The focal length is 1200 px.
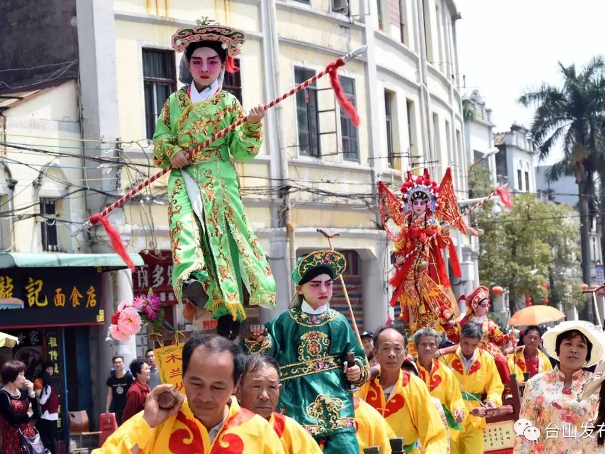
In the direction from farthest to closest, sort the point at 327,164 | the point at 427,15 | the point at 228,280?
the point at 427,15, the point at 327,164, the point at 228,280

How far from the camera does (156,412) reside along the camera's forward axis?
4933 mm

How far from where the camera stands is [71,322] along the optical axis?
18773 mm

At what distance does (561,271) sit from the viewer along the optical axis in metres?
42.9

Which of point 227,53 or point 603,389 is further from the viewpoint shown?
point 227,53

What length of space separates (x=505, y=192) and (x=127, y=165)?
6.74m

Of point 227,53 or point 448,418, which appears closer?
point 227,53

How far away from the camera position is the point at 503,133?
50736 mm

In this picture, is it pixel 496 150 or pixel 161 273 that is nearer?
pixel 161 273

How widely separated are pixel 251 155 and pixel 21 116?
11.5 meters

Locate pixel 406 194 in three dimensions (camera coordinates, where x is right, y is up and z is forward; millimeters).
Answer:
(1188, 378, 13794)

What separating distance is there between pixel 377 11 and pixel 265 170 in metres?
5.70

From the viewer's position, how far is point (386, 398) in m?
8.82

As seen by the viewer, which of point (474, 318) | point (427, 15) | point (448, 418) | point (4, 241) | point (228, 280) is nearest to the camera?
point (228, 280)

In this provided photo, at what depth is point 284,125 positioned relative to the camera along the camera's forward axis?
22.3 metres

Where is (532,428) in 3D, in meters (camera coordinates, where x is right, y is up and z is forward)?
(1.31, -1.15, 6.87)

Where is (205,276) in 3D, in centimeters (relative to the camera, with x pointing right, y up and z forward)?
(-62, -31, 758)

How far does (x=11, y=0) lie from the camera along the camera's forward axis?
809 inches

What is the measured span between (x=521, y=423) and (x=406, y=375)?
185 cm

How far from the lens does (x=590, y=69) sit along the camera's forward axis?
4499 cm

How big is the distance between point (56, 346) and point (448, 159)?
1399 cm

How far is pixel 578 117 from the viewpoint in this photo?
4448 centimetres

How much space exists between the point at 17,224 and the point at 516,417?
9.73 m
